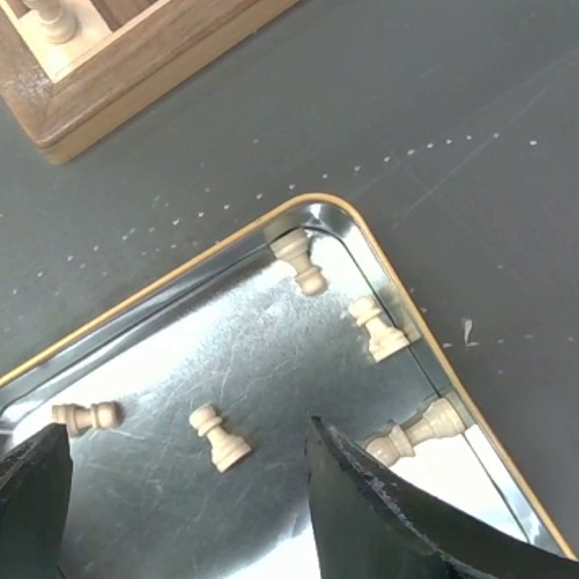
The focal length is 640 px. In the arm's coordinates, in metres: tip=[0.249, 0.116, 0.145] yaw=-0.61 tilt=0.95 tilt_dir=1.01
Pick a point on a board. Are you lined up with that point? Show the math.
Board: pixel (145, 38)
Where the gripper would land, going straight down: (212, 420)
Gap right in the picture ≈ -0.028 m
Gap up in the picture ≈ 0.161 m
Picture right, in the arm's axes = (cos(yaw), sin(yaw)) = (cos(-0.61), sin(-0.61)) = (0.820, -0.573)
Picture up, in the arm's axes = (-sin(yaw), cos(yaw)) = (0.573, 0.820)
Move = gap right × picture right + gap up × picture up = -0.028 × (0.820, -0.573) + 0.161 × (0.573, 0.820) = (0.069, 0.148) m
Goal = tip + move = (0.249, 0.116) + (0.069, 0.148) = (0.318, 0.264) m
Distance to move = √(0.069² + 0.148²) = 0.163 m
Lined up (within 0.02 m)? 0.163 ≥ 0.02, so no
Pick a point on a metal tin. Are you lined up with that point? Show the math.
Metal tin: pixel (181, 550)
Where the gripper would land, going straight down: (212, 420)
Gap right in the picture ≈ -0.014 m
Gap up in the picture ≈ -0.057 m
Picture right, in the arm's axes = (cos(yaw), sin(yaw)) = (cos(-0.61), sin(-0.61)) = (0.820, -0.573)
Picture up, in the arm's axes = (-sin(yaw), cos(yaw)) = (0.573, 0.820)
Move = gap right × picture right + gap up × picture up = -0.014 × (0.820, -0.573) + (-0.057) × (0.573, 0.820) = (-0.044, -0.039) m
Goal = tip + move = (0.249, 0.116) + (-0.044, -0.039) = (0.205, 0.077) m
Distance to move = √((-0.044)² + (-0.039)²) = 0.059 m
Lined up (within 0.02 m)? 0.059 ≥ 0.02, so no
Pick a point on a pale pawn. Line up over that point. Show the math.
Pale pawn: pixel (441, 423)
Where the gripper would land, going straight down: (212, 420)
Gap right in the picture ≈ 0.093 m
Gap up in the picture ≈ 0.000 m
Picture right, in the arm's axes = (cos(yaw), sin(yaw)) = (cos(-0.61), sin(-0.61)) = (0.820, -0.573)
Picture up, in the arm's axes = (-sin(yaw), cos(yaw)) = (0.573, 0.820)
Move = gap right × picture right + gap up × picture up = 0.093 × (0.820, -0.573) + 0.000 × (0.573, 0.820) = (0.076, -0.053) m
Goal = tip + move = (0.249, 0.116) + (0.076, -0.053) = (0.325, 0.063) m
Distance to move = √(0.076² + (-0.053)²) = 0.093 m
Lined up before the move (within 0.02 m)? 0.093 ≥ 0.02, so no
